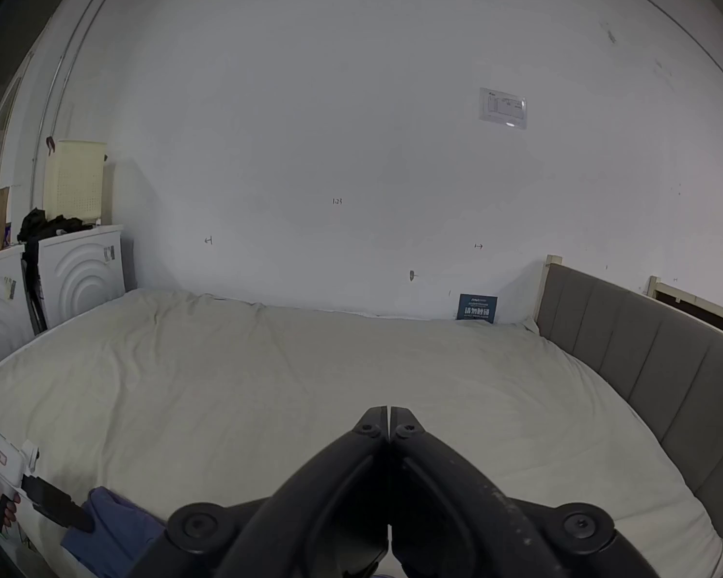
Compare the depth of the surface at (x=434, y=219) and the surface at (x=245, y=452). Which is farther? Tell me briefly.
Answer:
The surface at (x=434, y=219) is deeper.
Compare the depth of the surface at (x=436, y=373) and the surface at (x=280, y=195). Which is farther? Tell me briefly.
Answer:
The surface at (x=280, y=195) is deeper.
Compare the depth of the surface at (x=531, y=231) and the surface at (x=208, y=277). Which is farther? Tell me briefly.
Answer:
The surface at (x=208, y=277) is deeper.
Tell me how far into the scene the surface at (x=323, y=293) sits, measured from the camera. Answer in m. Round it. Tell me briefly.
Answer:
Roughly 1.21 meters.
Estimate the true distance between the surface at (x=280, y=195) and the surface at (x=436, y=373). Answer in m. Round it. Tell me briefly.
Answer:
Estimated: 0.95 meters.
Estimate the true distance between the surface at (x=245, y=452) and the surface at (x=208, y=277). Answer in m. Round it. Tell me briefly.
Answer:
Looks like 1.08 meters.
